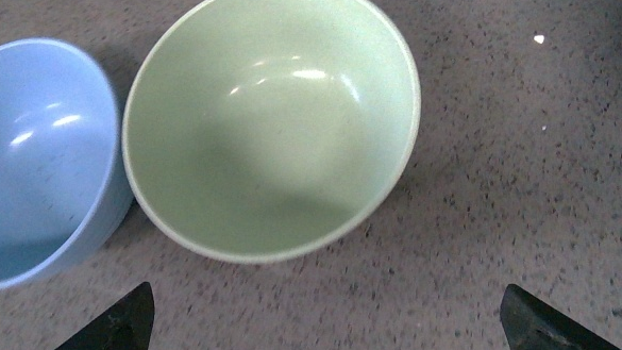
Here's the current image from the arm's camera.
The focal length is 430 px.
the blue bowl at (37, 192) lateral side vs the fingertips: left
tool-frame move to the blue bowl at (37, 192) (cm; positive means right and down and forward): [-16.1, 5.9, 15.3]
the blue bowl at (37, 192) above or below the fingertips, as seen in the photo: above
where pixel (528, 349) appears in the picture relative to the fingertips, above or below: below
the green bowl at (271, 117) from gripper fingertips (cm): 15.1
